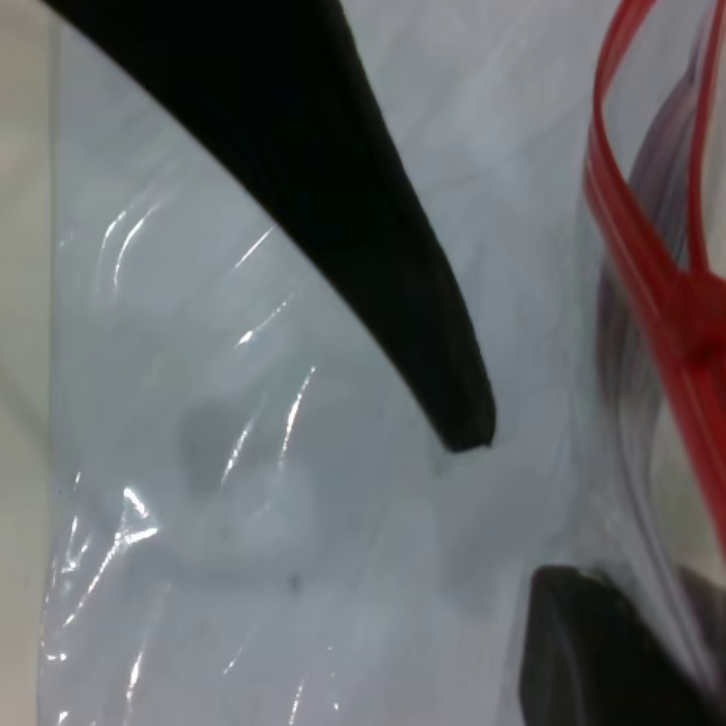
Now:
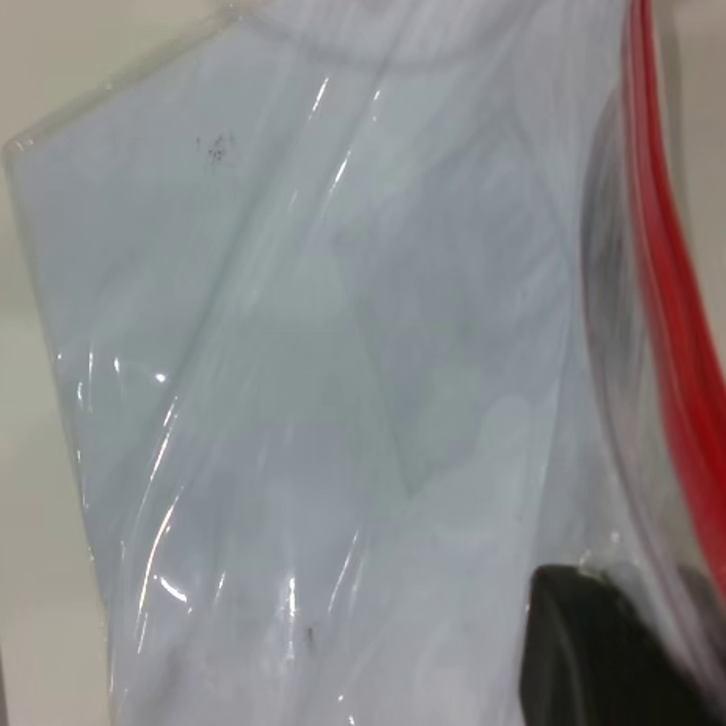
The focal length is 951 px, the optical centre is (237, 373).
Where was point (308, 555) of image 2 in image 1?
out of view
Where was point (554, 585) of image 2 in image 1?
on the gripper
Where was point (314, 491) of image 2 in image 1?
out of view
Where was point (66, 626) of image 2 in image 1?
out of view
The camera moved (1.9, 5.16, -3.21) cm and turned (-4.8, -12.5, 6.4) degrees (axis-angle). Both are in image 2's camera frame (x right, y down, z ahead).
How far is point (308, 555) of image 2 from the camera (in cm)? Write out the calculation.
Match in image 1: out of view, so can't triangulate
Estimated depth ~ 27.0 cm
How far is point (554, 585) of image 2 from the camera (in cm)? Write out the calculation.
Match in image 1: it moves with the camera, so can't triangulate
Estimated depth ~ 11.6 cm
